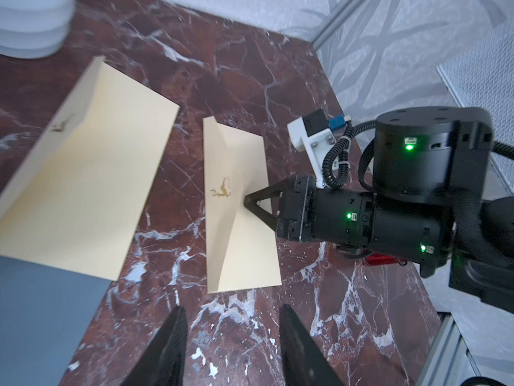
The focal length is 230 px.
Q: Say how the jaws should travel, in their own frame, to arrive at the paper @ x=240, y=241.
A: right 0.4 in; down 4.3 in; forward 7.1 in
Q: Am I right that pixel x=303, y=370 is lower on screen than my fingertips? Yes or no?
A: yes
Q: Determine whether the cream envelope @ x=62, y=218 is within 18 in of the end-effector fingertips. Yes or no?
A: yes
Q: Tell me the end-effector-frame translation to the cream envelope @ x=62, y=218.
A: left 6.2 in; down 1.2 in; forward 4.5 in
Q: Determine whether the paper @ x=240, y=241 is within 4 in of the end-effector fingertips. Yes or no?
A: no
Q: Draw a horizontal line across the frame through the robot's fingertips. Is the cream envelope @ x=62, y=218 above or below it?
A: above
